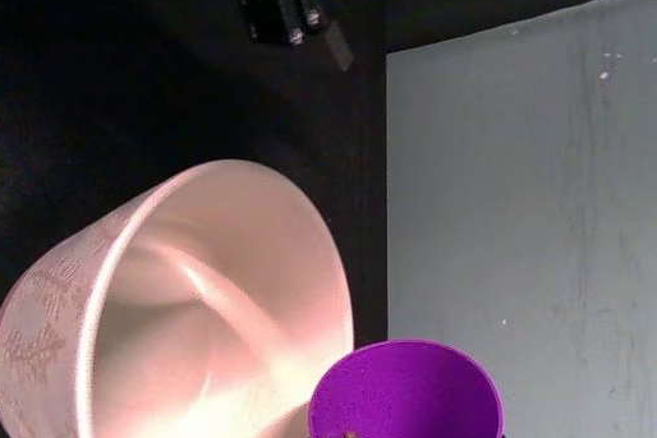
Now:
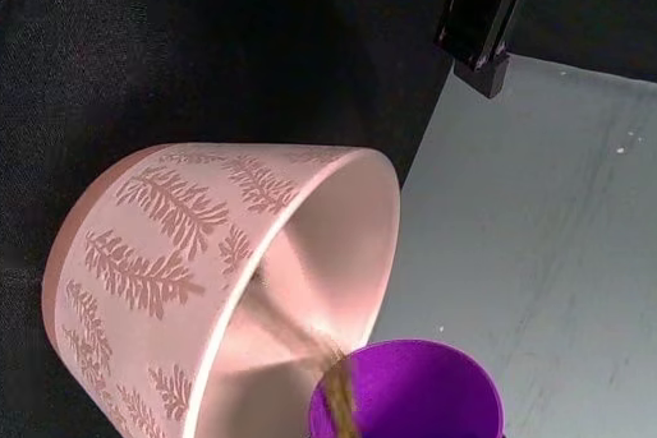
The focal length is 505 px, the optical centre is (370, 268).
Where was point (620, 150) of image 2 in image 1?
[604, 75]
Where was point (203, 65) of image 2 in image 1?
[84, 159]
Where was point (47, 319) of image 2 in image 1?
[5, 430]
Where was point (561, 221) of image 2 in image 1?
[576, 168]
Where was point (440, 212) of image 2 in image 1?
[455, 211]
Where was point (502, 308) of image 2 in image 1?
[555, 276]
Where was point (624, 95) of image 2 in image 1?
[583, 23]
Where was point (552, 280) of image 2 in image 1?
[593, 228]
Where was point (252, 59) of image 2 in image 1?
[137, 137]
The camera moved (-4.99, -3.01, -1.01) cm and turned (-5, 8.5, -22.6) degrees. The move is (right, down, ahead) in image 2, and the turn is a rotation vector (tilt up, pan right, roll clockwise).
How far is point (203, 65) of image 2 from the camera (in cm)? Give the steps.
Match in image 1: (84, 159)
Lens distortion: small
Corrected for the turn = (84, 159) rotated by (5, -8.5, 22.6) degrees = (50, -32)
Disparity in x = 50 - 203 = -153 px
Pixels from centre = 50 - 370 = -320 px
Depth = (focal length * move right - pixels from centre * move ahead) / disparity = (505 * (-4.99) - (-320) * (-1.01)) / (-153) = (-2519.95 - 323.2) / (-153) = -2843.15 / (-153) = 18.6 cm
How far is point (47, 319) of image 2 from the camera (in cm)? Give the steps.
Match in image 1: (5, 430)
Lens distortion: small
Corrected for the turn = (5, 430) rotated by (5, -8.5, 22.6) degrees = (-149, 217)
Disparity in x = -149 - 47 = -196 px
Pixels from centre = -149 - 370 = -519 px
Depth = (focal length * move right - pixels from centre * move ahead) / disparity = (505 * (-4.99) - (-519) * (-1.01)) / (-196) = (-2519.95 - 524.19) / (-196) = -3044.14 / (-196) = 15.5 cm
